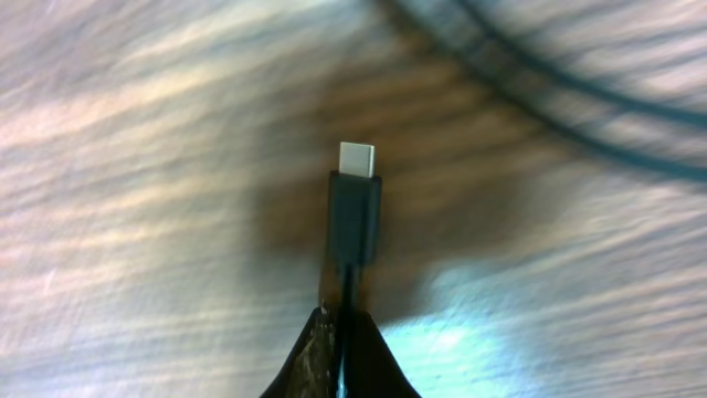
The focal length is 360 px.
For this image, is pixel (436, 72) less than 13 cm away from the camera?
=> Yes.
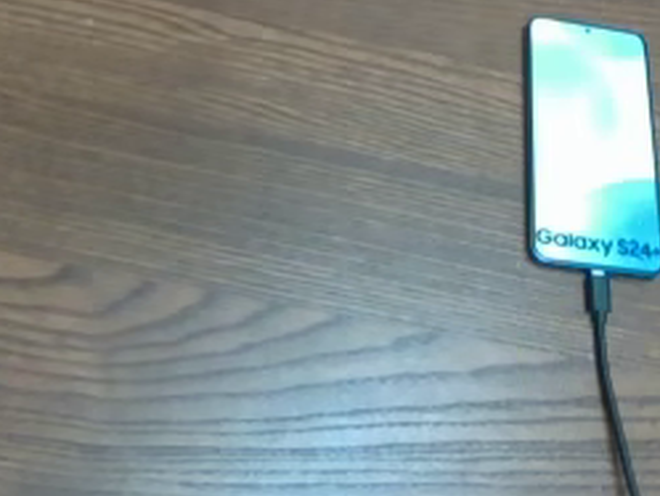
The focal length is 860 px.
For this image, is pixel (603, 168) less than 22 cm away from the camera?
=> No.
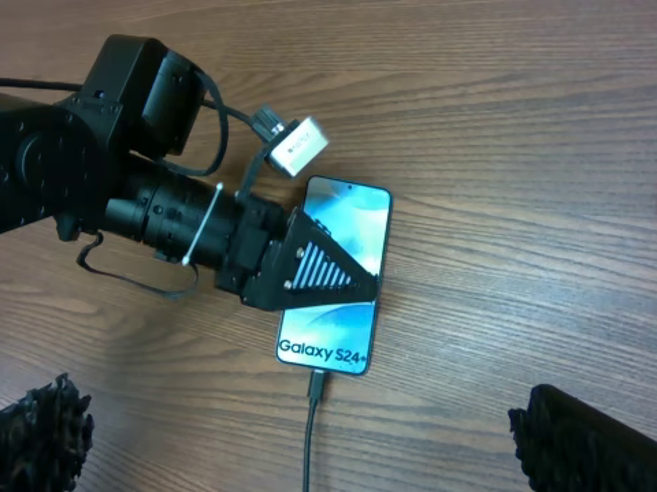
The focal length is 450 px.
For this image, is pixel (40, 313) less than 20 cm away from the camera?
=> No.
